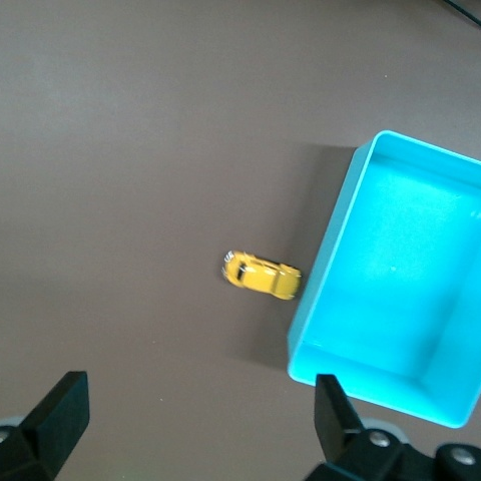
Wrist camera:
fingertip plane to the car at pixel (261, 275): 376 mm
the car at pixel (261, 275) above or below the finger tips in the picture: above
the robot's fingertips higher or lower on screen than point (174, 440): higher
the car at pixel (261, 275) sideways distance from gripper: right 56 mm
